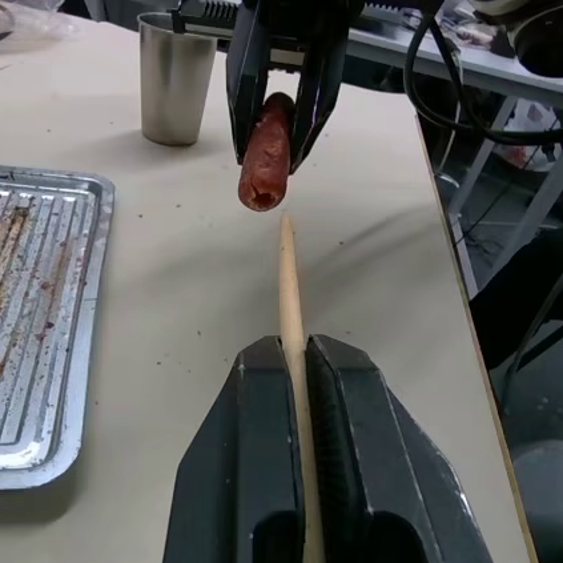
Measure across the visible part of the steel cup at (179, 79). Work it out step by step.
Physical size: about 5.3 cm
Endpoints: (140, 79), (209, 79)
Size in pixels = 209 - 140 = 69 px
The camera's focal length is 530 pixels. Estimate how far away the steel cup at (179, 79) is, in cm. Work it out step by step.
Depth = focal length * physical size / size in pixels = 530 * 5.3 / 69 = 40.7 cm
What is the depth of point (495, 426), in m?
0.244
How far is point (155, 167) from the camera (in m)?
0.387
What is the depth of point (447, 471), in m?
0.066
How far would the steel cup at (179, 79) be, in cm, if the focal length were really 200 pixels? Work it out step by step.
Depth = focal length * physical size / size in pixels = 200 * 5.3 / 69 = 15.4 cm
